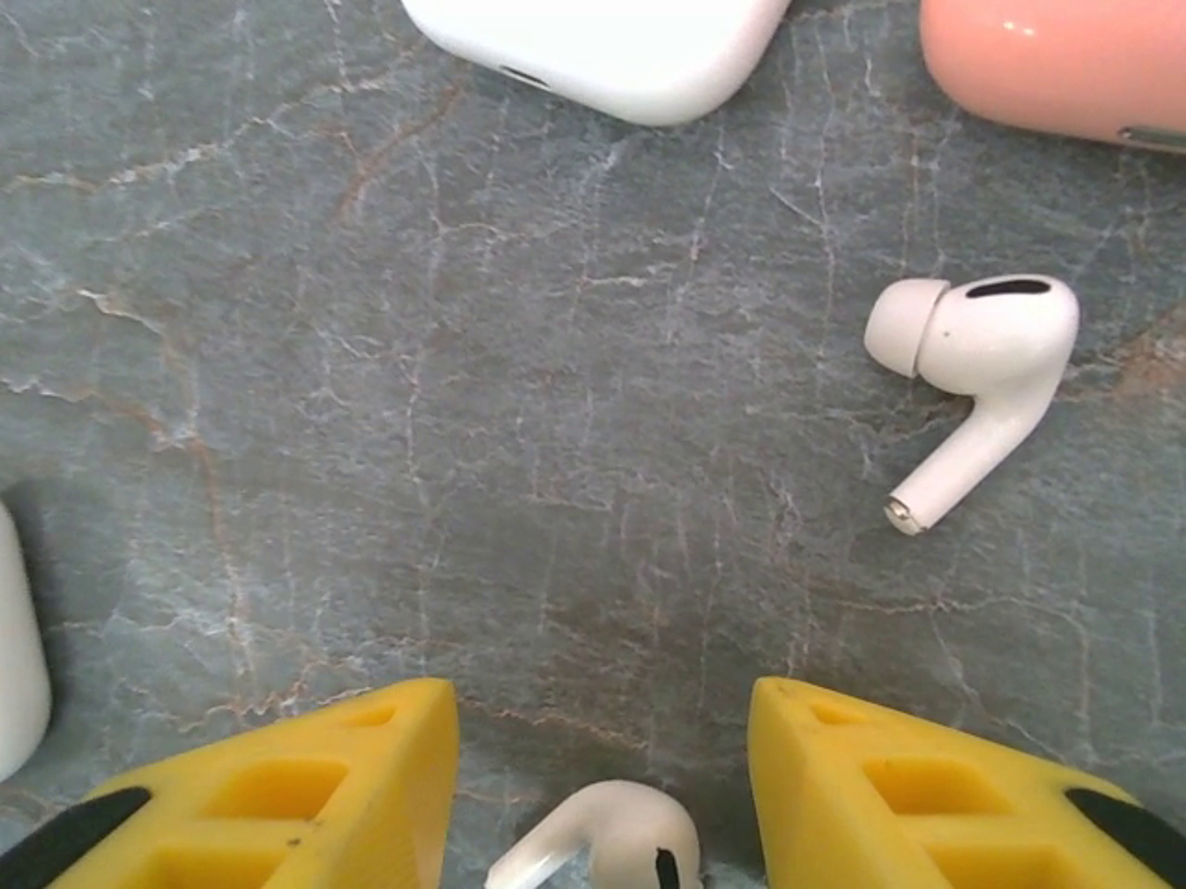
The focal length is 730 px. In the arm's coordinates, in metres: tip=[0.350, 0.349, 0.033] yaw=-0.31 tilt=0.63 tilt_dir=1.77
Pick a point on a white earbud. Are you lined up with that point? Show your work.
White earbud: pixel (636, 832)
Spot straight below the gripper: (631, 688)
Gap right in the picture ≈ 0.004 m
Gap up in the picture ≈ -0.016 m
Picture right, in the arm's axes = (cos(yaw), sin(yaw)) = (cos(-0.31), sin(-0.31)) = (0.952, -0.305)
Picture up, in the arm's axes = (-sin(yaw), cos(yaw)) = (0.305, 0.952)
Move = gap right × picture right + gap up × picture up = 0.004 × (0.952, -0.305) + (-0.016) × (0.305, 0.952) = (-0.001, -0.016) m
Goal = tip + move = (0.350, 0.349) + (-0.001, -0.016) = (0.349, 0.333) m
Length of the move = √((-0.001)² + (-0.016)²) = 0.016 m
Lined up (within 0.02 m)? 0.016 < 0.02, so yes
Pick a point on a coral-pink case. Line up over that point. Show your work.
Coral-pink case: pixel (1094, 69)
Spot straight below the gripper: (631, 688)
Gap right in the picture ≈ 0.057 m
Gap up in the picture ≈ 0.074 m
Picture right, in the arm's axes = (cos(yaw), sin(yaw)) = (cos(-0.31), sin(-0.31)) = (0.952, -0.305)
Picture up, in the arm's axes = (-sin(yaw), cos(yaw)) = (0.305, 0.952)
Move = gap right × picture right + gap up × picture up = 0.057 × (0.952, -0.305) + 0.074 × (0.305, 0.952) = (0.077, 0.053) m
Goal = tip + move = (0.350, 0.349) + (0.077, 0.053) = (0.427, 0.402) m
Length of the move = √(0.077² + 0.053²) = 0.093 m
Lined up already (within 0.02 m)? 0.093 ≥ 0.02, so no
